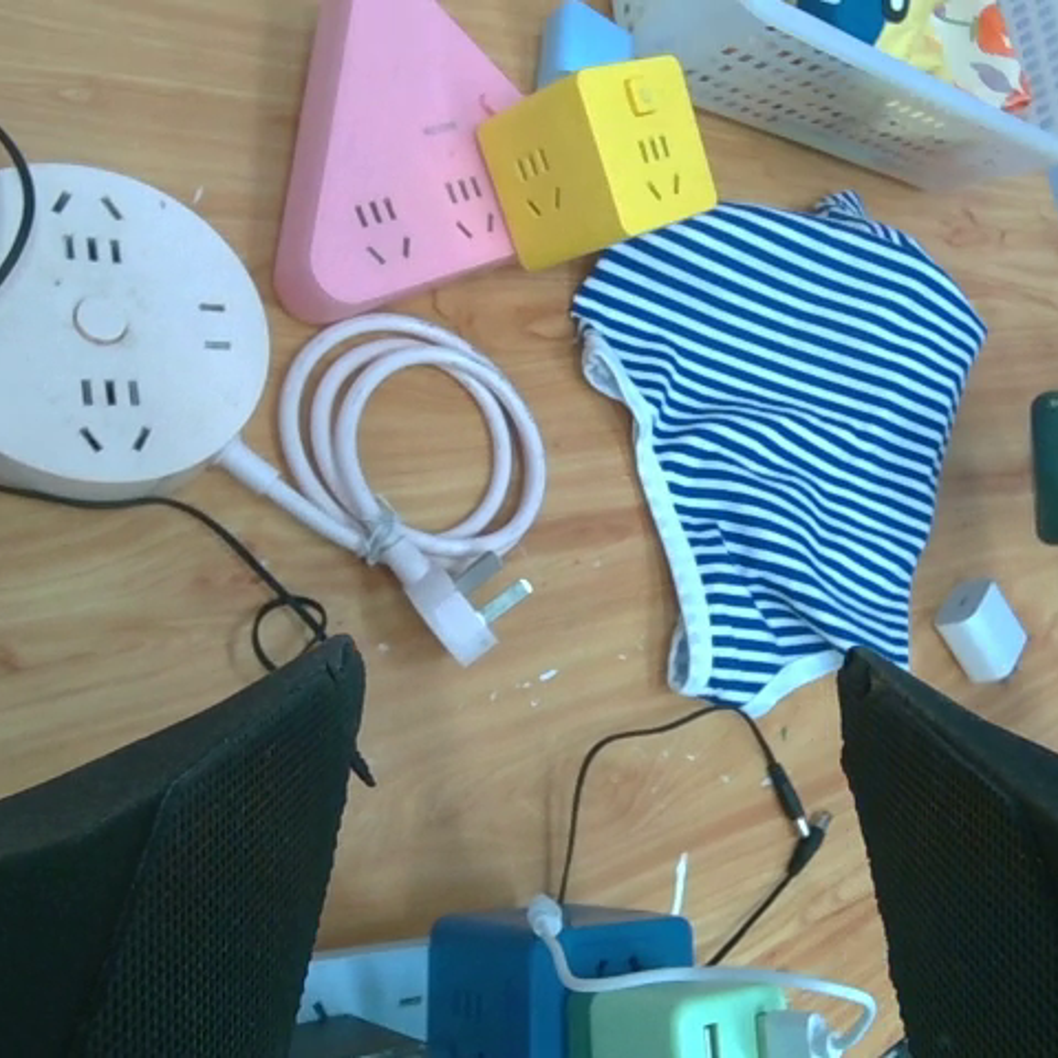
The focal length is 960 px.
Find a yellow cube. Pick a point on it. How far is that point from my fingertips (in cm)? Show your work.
Where the fingertips would meet: pixel (594, 657), depth: about 14.9 cm
Yellow cube: pixel (598, 164), depth: about 33.4 cm
Forward = object depth - fingertip depth = 33.4 - 14.9 = 18.5 cm
Right of the fingertips: about 0.1 cm
Down from the fingertips: about -15.0 cm
Total distance = sqrt(forward^2 + right^2 + down^2) = sqrt(18.5^2 + 0.1^2 + (-15.0)^2) = 23.8 cm
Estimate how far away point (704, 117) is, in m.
0.517
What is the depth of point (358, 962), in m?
0.283
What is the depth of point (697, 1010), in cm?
22.6
